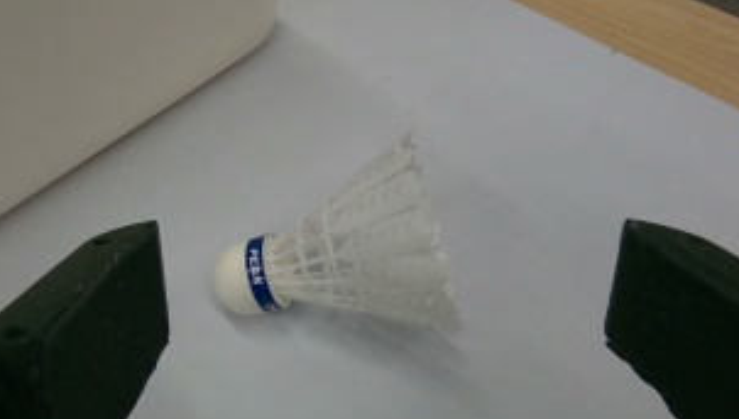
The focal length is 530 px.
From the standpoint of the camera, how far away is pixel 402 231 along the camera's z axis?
5.77 inches

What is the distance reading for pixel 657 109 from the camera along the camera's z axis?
240mm

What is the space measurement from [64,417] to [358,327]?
126 millimetres

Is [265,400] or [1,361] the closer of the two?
[1,361]

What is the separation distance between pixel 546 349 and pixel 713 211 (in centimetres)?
9.2

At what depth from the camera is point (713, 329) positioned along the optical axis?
0.255 feet

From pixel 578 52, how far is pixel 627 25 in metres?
0.066

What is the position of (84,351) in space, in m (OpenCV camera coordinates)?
(-0.038, 0.019, 0.068)

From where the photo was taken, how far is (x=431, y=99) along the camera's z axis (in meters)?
0.243

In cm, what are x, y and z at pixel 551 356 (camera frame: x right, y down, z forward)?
(6.0, 4.9, 18.0)

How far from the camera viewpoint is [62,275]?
0.074 meters

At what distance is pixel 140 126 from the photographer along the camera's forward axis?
0.767 feet

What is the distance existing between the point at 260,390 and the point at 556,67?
7.68 inches

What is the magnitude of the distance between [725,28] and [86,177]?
337mm

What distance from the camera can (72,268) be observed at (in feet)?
0.248

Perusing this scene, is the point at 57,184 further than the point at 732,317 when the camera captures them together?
Yes

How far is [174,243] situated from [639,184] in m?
0.185

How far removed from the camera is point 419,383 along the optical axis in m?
0.174

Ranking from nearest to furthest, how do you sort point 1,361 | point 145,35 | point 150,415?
point 1,361
point 150,415
point 145,35

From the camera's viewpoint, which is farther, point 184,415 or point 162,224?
point 162,224

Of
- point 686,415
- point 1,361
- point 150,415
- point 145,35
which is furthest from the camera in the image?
point 145,35

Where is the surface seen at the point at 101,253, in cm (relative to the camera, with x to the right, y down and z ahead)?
(-4.2, 0.7, 8.0)

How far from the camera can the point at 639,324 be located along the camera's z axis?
0.304ft
